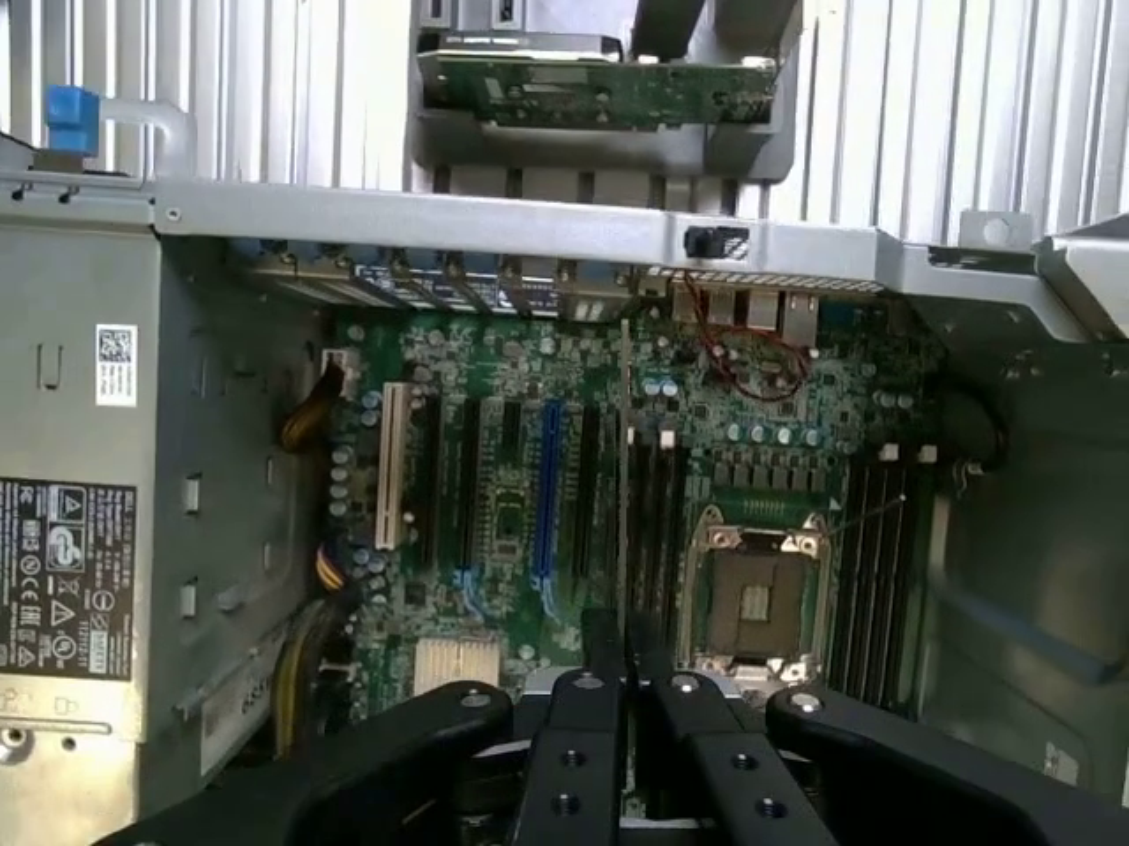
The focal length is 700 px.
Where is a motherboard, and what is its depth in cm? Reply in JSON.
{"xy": [484, 506], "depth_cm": 37.0}
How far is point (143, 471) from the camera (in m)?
0.221
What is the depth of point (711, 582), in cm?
37.2
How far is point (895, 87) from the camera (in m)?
0.379
